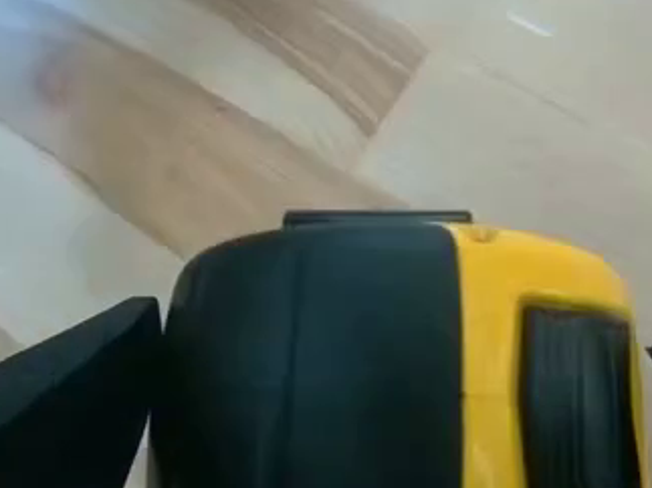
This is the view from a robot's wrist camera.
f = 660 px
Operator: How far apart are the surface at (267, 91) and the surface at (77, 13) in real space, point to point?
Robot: 74 millimeters.
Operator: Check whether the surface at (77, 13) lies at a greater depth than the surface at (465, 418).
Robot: Yes.
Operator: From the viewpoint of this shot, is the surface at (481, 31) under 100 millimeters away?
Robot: No.
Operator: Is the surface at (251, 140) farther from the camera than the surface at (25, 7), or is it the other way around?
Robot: The surface at (25, 7).
